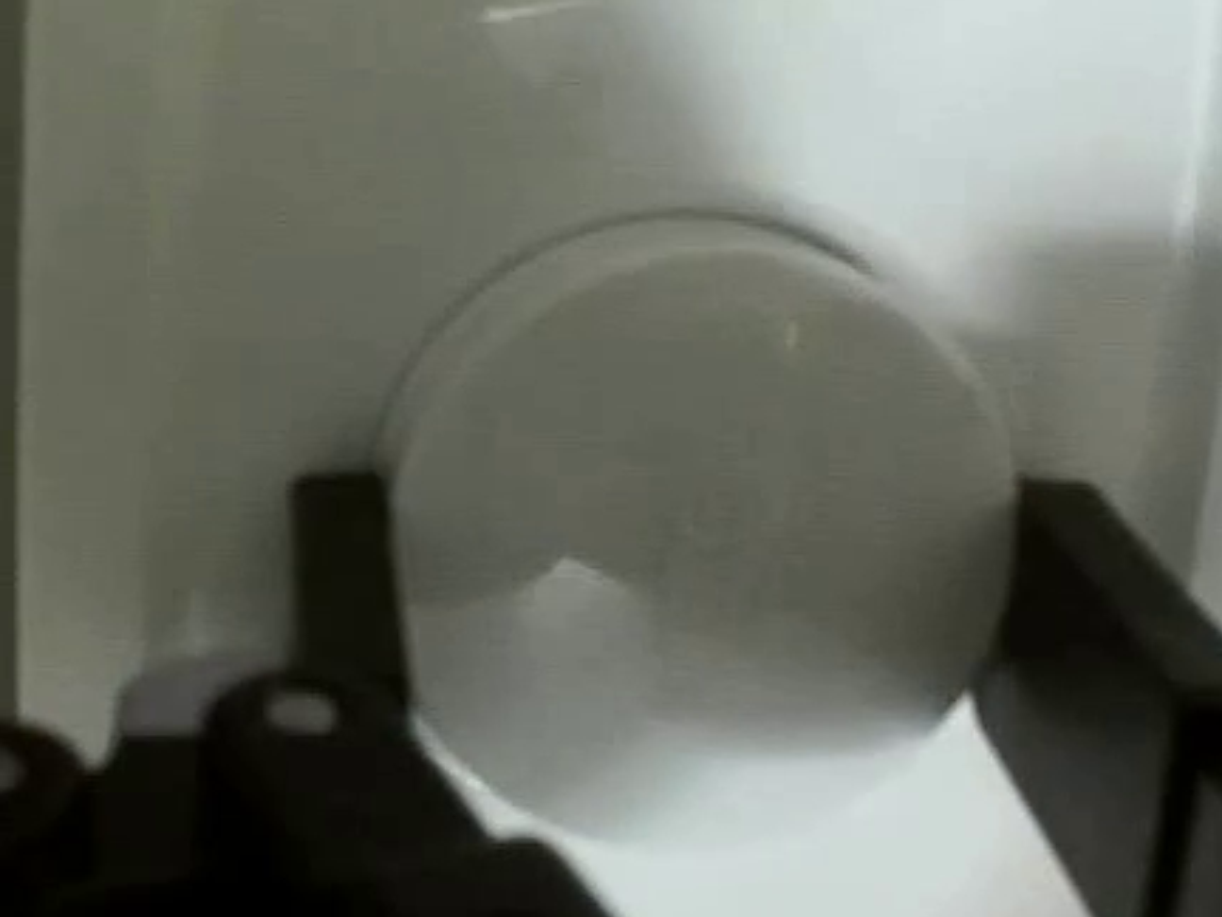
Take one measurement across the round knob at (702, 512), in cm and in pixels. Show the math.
Physical size ≈ 5.1 cm
Edge pixels: (659, 221), (749, 828)
Size in pixels = √((749 − 659)² + (828 − 221)²) = 614 px
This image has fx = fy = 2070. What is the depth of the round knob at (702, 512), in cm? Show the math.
Distance = focal length × physical size ÷ size in pixels = 2070 × 5.1 ÷ 614 = 17.2 cm
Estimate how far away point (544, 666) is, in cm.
16.6
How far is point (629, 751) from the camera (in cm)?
16.8
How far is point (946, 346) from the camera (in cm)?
16.3
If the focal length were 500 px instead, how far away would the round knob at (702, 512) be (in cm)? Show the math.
Distance = focal length × physical size ÷ size in pixels = 500 × 5.1 ÷ 614 = 4.2 cm
